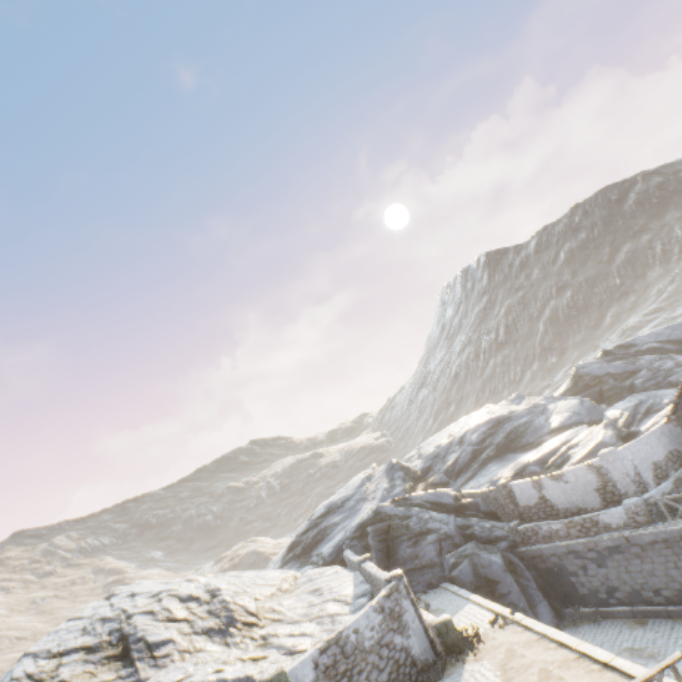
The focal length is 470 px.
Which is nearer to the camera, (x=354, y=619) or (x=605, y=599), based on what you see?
(x=354, y=619)

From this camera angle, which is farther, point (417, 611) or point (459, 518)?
point (459, 518)

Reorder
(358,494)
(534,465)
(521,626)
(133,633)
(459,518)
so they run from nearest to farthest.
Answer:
1. (521,626)
2. (133,633)
3. (459,518)
4. (534,465)
5. (358,494)

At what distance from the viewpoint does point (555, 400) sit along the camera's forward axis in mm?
38831

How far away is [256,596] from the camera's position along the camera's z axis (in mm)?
22559

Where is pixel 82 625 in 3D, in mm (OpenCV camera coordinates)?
(-11778, 13028, 20354)

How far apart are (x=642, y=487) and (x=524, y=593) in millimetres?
7426

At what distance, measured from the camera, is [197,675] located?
13.8 m

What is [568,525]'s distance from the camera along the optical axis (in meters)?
21.9

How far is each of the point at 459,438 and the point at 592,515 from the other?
17249mm

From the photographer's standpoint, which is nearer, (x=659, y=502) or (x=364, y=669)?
(x=364, y=669)

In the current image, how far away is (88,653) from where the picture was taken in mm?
17752

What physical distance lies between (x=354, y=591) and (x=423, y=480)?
15941mm

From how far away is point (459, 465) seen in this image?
115ft

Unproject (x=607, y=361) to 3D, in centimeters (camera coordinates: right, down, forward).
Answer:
(2325, 214, 4198)

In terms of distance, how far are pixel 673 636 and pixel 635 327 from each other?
69.9 m

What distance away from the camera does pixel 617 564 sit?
2015 cm

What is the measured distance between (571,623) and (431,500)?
353 inches

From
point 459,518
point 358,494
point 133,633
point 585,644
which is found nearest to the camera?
point 585,644

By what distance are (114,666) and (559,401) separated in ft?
114

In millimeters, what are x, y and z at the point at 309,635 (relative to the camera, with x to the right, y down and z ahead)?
(-1241, 11751, 17900)

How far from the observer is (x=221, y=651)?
17264mm

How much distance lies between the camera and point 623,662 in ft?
37.5
